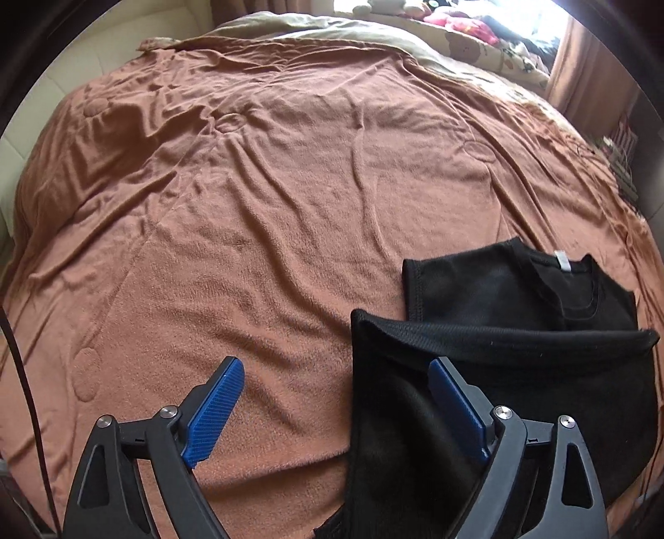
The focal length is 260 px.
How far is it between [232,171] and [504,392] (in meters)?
0.35

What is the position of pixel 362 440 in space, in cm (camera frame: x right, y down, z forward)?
(1.7, 9.3, 13.2)

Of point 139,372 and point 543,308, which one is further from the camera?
point 543,308

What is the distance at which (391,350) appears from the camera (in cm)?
14.7

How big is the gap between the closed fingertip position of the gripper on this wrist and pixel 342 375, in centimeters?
3.7

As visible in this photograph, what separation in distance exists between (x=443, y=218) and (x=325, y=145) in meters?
0.17

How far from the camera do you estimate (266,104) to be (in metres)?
0.33

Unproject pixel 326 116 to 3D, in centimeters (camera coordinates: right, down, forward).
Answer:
(-1.1, -24.9, 31.1)

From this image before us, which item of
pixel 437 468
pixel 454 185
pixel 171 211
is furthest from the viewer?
pixel 454 185

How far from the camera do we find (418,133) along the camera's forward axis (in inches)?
12.26

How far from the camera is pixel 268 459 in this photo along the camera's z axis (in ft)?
0.41

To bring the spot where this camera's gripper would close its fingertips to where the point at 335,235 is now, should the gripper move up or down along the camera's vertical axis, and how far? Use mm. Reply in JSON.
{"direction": "up", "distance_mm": 79}

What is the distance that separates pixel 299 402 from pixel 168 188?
0.941 feet

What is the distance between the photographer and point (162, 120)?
289mm

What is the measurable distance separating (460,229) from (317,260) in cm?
15.1

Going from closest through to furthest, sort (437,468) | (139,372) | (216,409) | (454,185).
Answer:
(216,409) → (437,468) → (139,372) → (454,185)

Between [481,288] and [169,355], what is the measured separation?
254 mm

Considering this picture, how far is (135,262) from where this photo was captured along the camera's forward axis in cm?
19.8

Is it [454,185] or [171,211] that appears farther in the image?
[454,185]

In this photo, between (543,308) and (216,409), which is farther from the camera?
(543,308)

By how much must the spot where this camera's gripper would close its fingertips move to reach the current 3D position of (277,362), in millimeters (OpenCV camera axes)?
(-37, 15, 29)

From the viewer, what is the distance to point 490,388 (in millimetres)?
145

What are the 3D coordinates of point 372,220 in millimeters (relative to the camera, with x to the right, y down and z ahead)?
(35, -60, 226)

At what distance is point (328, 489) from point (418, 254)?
19.4 centimetres

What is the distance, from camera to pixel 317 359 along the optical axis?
16.3 centimetres

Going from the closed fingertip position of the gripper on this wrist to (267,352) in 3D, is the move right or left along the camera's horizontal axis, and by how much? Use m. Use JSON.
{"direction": "left", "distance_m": 0.044}

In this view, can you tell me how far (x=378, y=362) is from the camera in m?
0.15
